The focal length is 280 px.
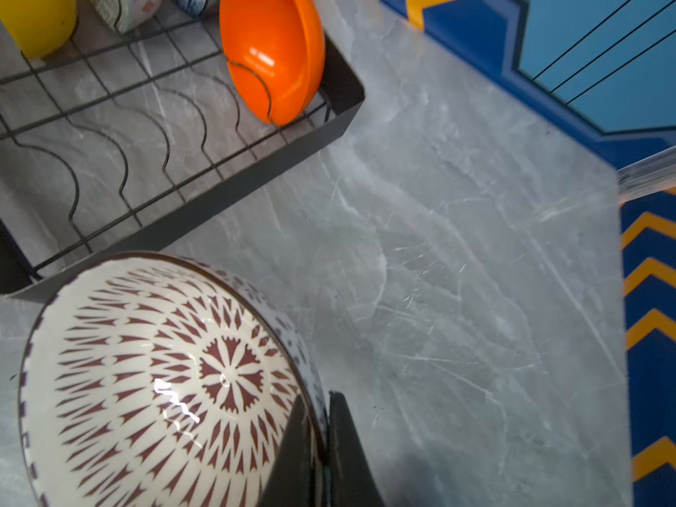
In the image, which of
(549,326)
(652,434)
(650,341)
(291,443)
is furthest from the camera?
(650,341)

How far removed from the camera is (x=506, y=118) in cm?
44.3

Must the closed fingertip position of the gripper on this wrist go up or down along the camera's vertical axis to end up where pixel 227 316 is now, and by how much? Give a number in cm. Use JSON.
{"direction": "up", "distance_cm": 2.2}

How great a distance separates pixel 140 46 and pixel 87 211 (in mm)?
161

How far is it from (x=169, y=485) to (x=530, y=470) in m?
0.356

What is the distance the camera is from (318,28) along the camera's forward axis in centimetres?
20.9

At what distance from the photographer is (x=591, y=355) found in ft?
1.273

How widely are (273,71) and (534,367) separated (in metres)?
0.416

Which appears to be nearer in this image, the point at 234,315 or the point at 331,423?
the point at 331,423

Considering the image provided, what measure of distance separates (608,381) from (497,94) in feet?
1.308

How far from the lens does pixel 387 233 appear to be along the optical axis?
31.6cm

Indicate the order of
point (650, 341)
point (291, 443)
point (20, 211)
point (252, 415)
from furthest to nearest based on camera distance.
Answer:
point (650, 341) > point (20, 211) > point (252, 415) > point (291, 443)

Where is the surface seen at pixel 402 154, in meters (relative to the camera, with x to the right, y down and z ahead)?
(0.077, -0.113, 0.350)

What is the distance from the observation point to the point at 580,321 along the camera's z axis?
396 millimetres

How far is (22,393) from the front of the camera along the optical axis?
0.310ft

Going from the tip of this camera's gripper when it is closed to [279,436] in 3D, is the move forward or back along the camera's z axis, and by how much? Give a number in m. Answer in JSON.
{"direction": "forward", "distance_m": 0.024}

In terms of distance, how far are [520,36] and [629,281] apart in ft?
1.351

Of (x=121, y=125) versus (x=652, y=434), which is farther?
(x=652, y=434)

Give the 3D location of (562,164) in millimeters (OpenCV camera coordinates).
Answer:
(350, -130, 466)

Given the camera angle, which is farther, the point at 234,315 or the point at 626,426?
the point at 626,426

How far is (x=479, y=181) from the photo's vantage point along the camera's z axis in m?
0.389

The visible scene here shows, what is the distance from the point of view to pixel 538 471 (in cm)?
31.8

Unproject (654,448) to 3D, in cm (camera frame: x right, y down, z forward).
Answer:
(41.5, 24.1, 41.0)

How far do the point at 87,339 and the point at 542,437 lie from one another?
42.0cm

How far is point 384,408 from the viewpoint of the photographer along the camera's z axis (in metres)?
0.270

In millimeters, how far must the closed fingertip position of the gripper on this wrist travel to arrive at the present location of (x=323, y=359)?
169

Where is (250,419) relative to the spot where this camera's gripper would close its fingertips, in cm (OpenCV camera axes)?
(-3.2, 2.1, 3.0)
